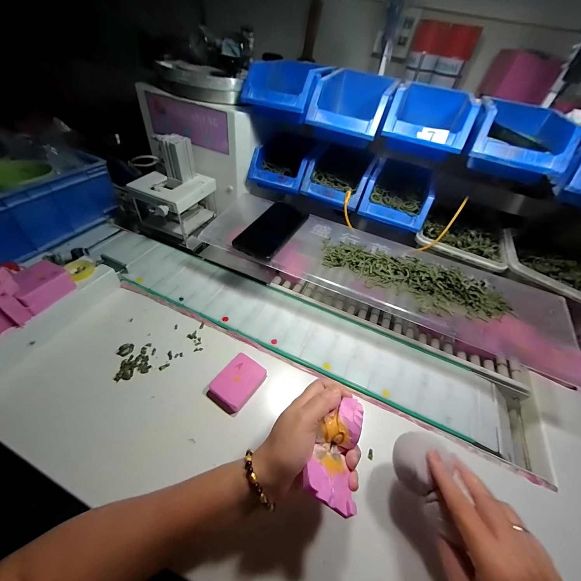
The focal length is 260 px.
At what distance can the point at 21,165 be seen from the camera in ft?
1.734

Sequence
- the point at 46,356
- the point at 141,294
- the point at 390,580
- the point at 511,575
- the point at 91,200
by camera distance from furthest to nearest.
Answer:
the point at 91,200, the point at 141,294, the point at 46,356, the point at 390,580, the point at 511,575

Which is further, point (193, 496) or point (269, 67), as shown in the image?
point (269, 67)

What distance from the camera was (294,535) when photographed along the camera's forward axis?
0.271 m

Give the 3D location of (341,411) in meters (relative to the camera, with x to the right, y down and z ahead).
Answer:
(0.056, 0.131, 0.283)

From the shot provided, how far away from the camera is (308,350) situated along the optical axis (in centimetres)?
43.4

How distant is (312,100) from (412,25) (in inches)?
15.59

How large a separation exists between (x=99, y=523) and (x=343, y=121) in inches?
23.21

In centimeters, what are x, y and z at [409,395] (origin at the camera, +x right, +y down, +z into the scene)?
(18.2, 16.0, 39.8)

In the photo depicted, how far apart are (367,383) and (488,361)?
9.34 inches

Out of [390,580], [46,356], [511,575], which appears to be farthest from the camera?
[46,356]

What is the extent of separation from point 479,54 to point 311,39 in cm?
41.1

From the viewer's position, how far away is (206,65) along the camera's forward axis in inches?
21.45

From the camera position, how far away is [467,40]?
1.825 feet

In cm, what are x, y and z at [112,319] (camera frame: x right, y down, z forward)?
(-31.5, 5.2, 46.0)

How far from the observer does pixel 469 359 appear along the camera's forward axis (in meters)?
0.467

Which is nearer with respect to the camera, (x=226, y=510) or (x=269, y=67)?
(x=226, y=510)

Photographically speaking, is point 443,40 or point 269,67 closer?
point 269,67

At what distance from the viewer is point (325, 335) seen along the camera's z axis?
455 millimetres

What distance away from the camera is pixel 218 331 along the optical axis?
0.446 m

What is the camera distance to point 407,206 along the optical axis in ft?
1.677

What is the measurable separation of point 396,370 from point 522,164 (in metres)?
0.350

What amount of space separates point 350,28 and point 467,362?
0.855 meters
